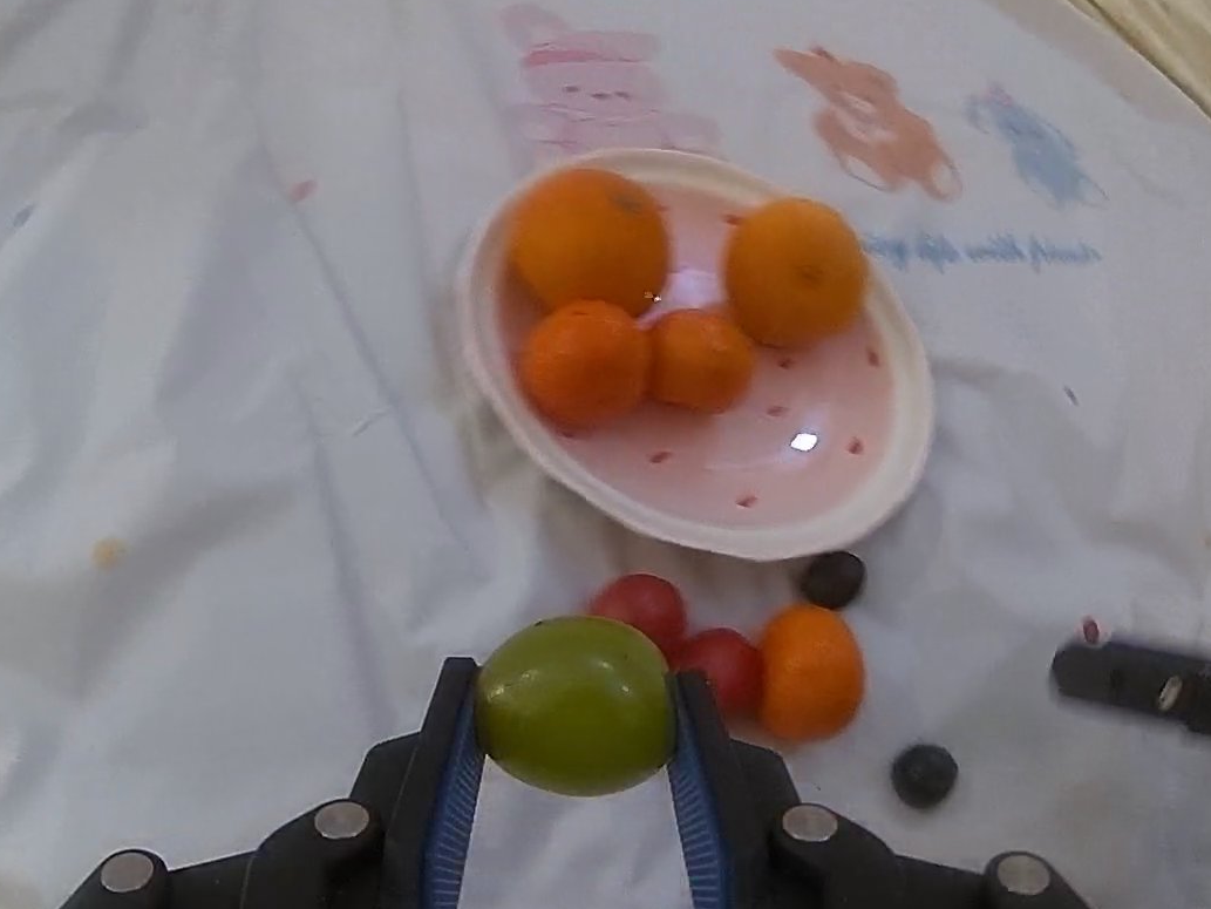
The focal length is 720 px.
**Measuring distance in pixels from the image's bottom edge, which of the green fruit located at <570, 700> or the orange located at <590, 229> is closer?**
the green fruit

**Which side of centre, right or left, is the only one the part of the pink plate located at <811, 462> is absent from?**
left

